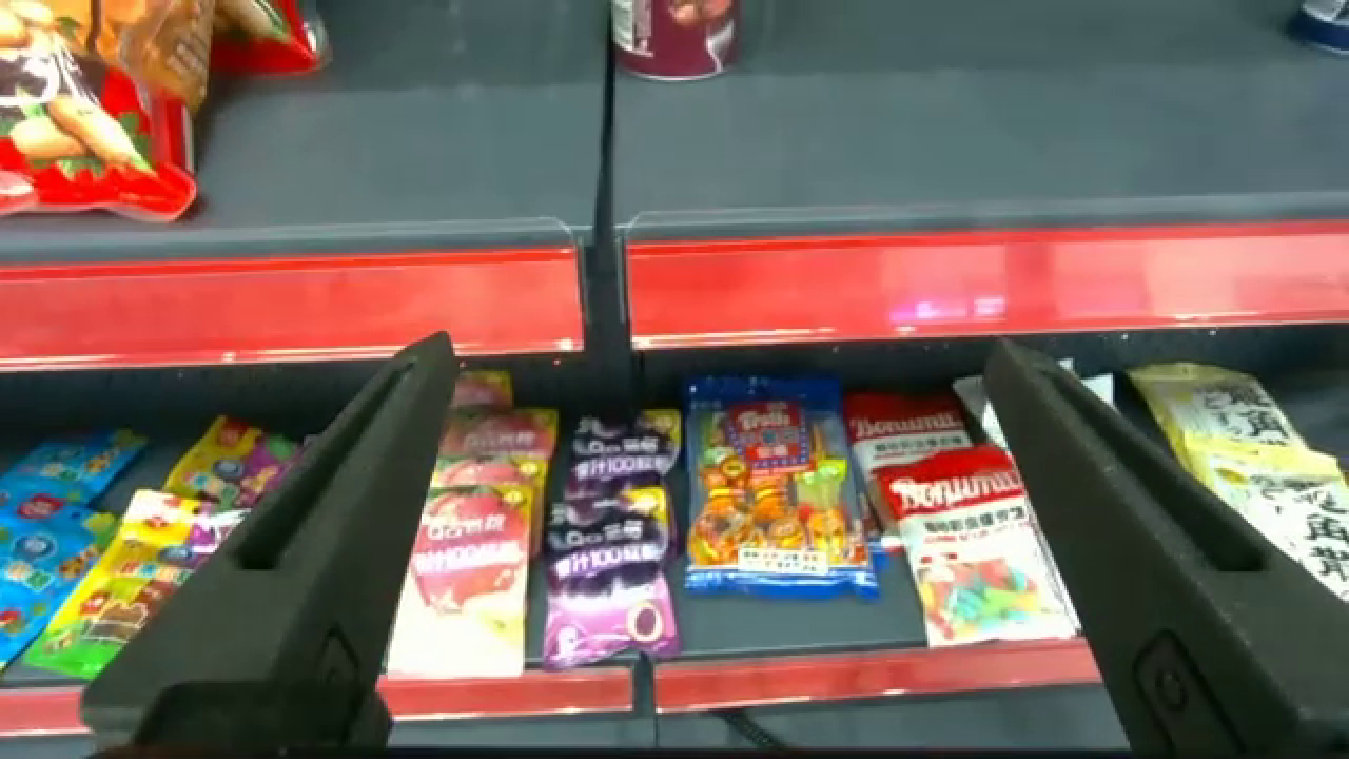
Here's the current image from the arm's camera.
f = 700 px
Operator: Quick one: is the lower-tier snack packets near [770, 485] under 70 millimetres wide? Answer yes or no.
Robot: no
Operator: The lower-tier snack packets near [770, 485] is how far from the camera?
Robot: 0.63 metres
